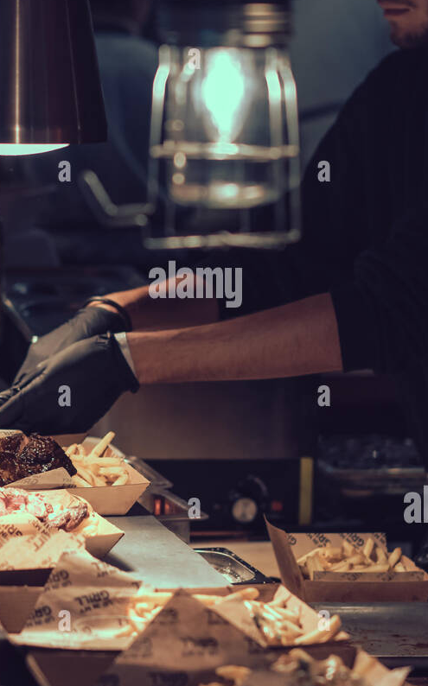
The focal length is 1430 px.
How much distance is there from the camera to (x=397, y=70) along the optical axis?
310cm

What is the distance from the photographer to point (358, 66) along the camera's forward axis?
714cm

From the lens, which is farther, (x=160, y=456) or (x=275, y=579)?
(x=160, y=456)

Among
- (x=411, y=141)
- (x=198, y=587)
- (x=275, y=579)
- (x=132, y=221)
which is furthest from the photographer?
(x=132, y=221)

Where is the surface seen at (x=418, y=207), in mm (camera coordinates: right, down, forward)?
(398, -264, 2793)

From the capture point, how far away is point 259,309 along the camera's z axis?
10.0 feet

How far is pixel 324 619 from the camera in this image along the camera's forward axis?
155cm

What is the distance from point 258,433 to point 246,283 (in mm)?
341

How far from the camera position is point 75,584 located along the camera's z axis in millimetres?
1551

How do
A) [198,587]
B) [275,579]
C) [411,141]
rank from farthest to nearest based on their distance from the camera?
1. [411,141]
2. [275,579]
3. [198,587]

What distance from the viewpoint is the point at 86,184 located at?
5.60 m

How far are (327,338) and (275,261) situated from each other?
624 mm

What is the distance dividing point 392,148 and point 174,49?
118 inches

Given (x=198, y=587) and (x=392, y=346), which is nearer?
(x=198, y=587)

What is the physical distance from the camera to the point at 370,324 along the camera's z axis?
99.7 inches

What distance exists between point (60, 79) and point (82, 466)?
64cm

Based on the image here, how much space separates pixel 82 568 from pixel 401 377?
1556 millimetres

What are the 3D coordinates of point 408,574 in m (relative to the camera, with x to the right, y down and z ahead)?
(0.30, 0.35, 2.20)

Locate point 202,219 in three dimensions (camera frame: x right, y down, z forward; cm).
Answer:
(-5, -53, 619)

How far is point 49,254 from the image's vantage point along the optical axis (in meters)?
4.39

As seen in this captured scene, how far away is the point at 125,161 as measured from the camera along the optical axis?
578cm

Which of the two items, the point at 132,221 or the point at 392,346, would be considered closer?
the point at 392,346

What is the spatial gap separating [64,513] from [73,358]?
59 cm
